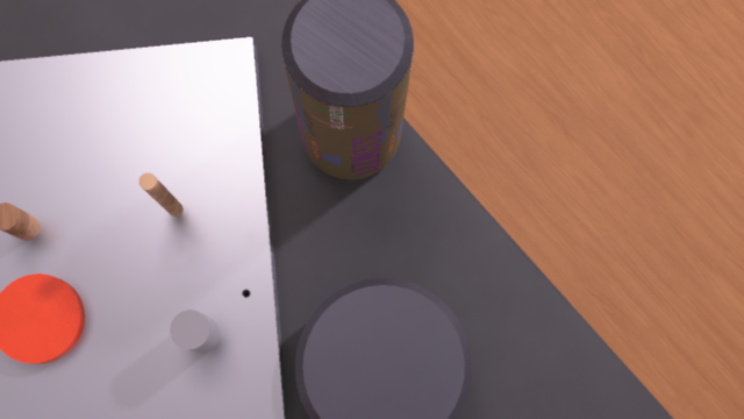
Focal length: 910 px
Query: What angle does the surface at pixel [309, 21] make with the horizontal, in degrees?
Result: 0 degrees
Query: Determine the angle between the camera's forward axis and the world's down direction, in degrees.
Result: 11 degrees
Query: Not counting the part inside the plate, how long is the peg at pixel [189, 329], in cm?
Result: 3cm
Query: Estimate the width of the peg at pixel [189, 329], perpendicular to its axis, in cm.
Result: 2cm
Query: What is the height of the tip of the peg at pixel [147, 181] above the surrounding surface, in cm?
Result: 6cm
